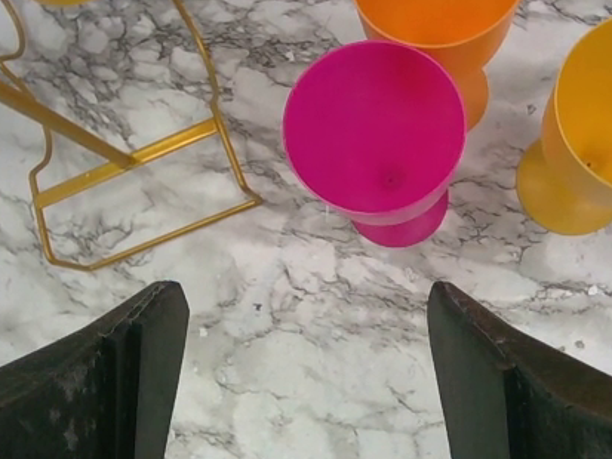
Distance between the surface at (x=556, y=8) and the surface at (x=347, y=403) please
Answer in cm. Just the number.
32.4
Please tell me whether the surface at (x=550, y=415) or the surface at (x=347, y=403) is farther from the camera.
surface at (x=347, y=403)
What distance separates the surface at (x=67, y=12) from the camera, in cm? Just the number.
50.6
